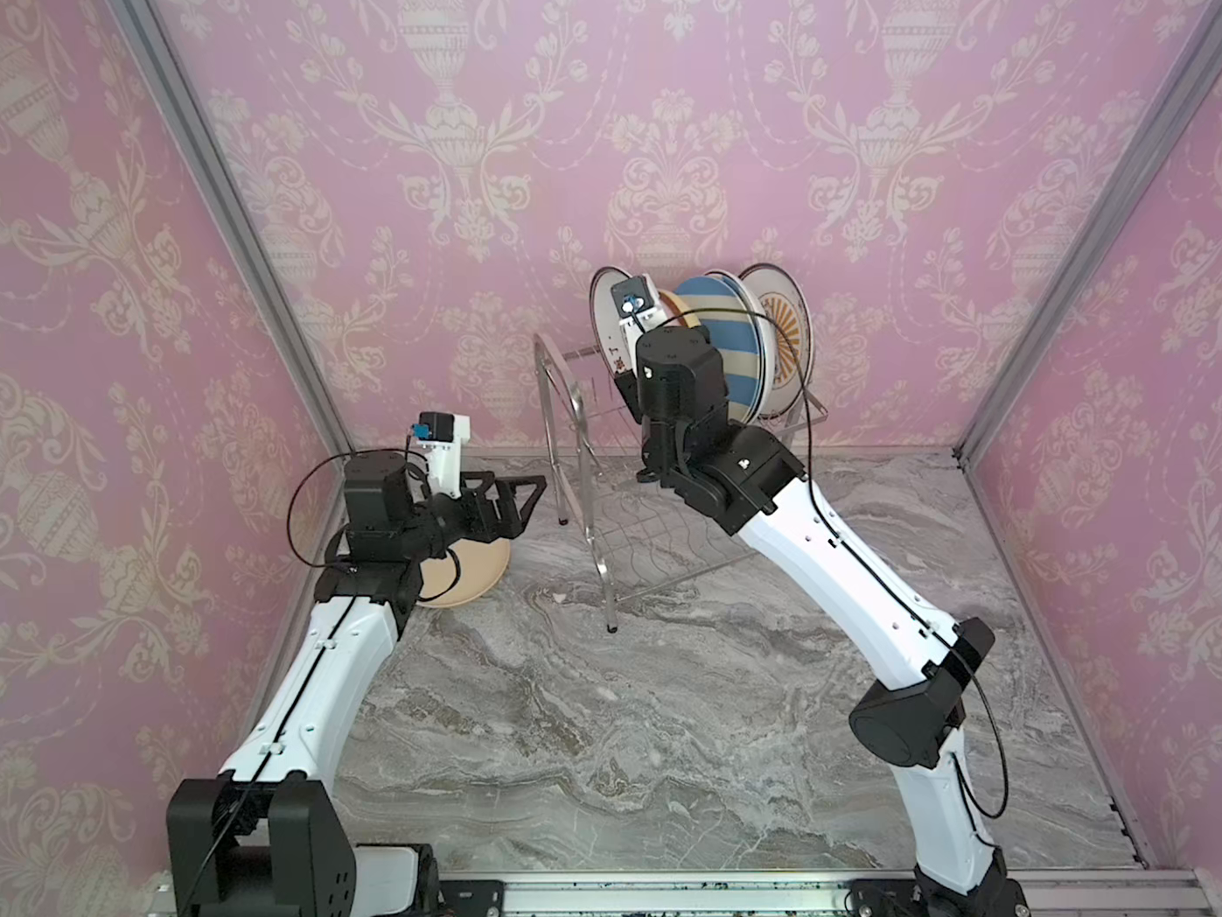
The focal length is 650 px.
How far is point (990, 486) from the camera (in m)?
1.218
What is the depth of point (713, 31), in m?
0.750
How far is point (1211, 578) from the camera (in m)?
0.766
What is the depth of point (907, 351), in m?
1.096
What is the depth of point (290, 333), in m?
1.045
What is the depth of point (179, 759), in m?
0.816
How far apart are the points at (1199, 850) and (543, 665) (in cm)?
84.8
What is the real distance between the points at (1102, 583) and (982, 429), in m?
0.366
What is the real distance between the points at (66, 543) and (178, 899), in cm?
42.8
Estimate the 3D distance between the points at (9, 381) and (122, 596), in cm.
25.4
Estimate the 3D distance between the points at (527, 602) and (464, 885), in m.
0.400
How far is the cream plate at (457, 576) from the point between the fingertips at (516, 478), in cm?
14.3
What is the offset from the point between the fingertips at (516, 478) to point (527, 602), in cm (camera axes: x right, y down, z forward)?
-2.0, 18.5, 23.4
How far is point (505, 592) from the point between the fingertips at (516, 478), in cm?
29.9
